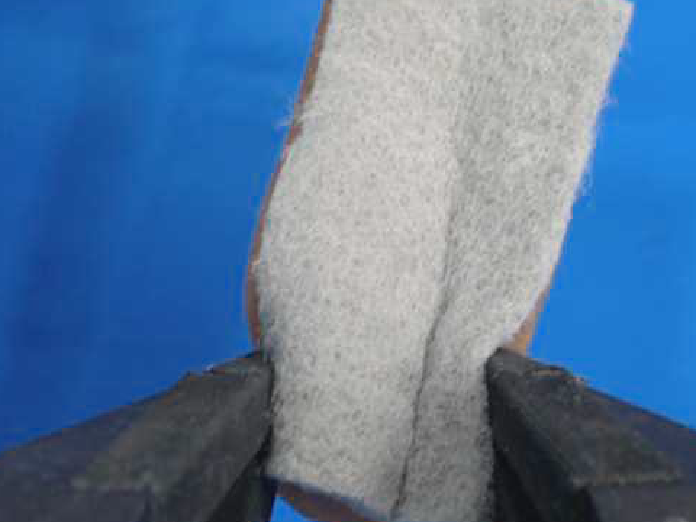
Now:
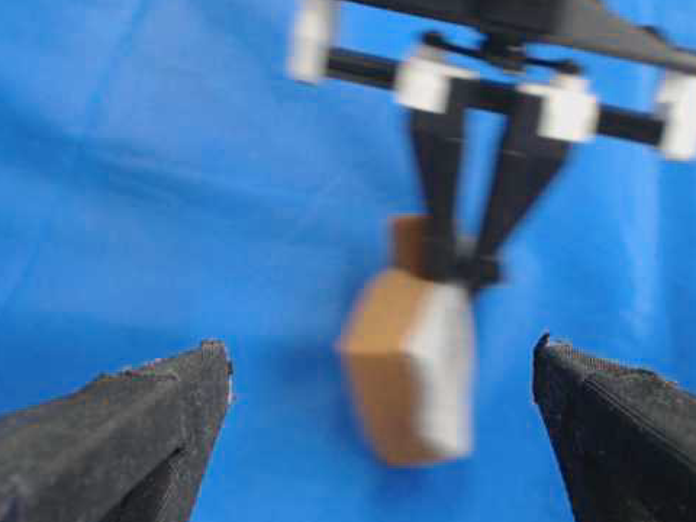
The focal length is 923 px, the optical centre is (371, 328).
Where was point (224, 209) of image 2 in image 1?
hidden
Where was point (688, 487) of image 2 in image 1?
on the gripper
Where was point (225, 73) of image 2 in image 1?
out of view
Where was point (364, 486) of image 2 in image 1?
out of view
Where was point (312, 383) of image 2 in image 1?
hidden
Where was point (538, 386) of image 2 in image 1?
on the gripper
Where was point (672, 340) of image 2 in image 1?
out of view
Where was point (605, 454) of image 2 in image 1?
on the gripper
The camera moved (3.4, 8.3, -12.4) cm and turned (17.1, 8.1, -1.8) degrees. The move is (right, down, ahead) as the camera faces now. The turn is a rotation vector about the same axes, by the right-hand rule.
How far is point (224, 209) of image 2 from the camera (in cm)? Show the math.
Match in image 1: hidden, so can't triangulate
Depth by eye: about 40.8 cm
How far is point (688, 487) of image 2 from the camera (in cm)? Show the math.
Match in image 1: it moves with the camera, so can't triangulate
Depth by eye: about 10.0 cm
